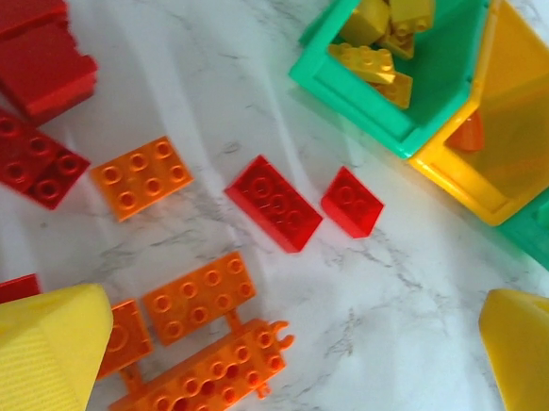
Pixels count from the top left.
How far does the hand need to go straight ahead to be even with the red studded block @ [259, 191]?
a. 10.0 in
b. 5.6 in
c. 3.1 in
b
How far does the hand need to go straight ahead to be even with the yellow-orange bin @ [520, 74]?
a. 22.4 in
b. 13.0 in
b
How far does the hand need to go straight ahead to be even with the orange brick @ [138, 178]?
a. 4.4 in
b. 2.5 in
a
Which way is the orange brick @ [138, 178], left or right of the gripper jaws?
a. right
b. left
b
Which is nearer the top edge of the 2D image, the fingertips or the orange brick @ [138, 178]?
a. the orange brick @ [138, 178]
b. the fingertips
a
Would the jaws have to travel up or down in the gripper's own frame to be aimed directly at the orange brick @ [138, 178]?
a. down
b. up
a
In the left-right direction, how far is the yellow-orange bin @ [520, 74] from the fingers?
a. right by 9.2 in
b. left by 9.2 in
a
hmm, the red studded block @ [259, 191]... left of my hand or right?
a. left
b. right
a
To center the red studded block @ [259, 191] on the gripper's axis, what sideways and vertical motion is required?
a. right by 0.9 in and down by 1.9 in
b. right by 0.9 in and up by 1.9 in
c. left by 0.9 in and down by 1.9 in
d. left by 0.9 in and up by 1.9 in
c
